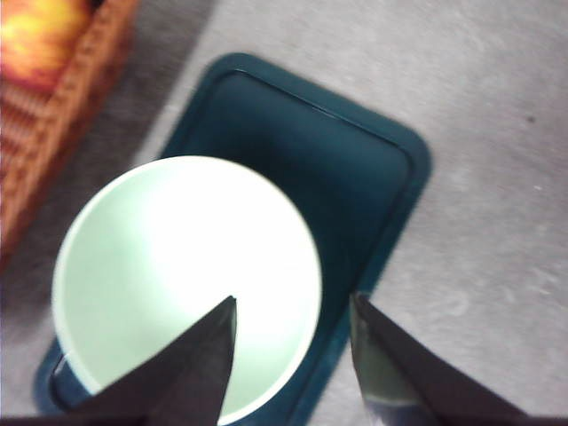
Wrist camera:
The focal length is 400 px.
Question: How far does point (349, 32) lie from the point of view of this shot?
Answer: 0.269 m

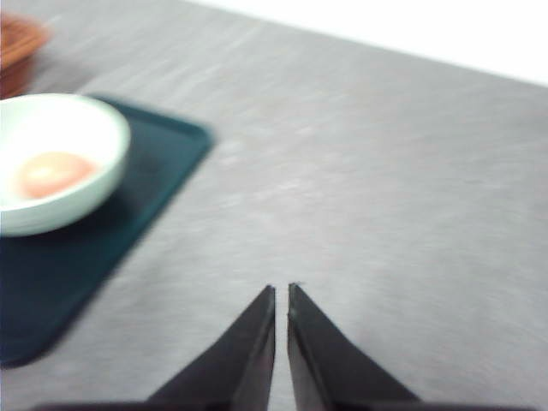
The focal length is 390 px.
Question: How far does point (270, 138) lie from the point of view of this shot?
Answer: 0.424 m

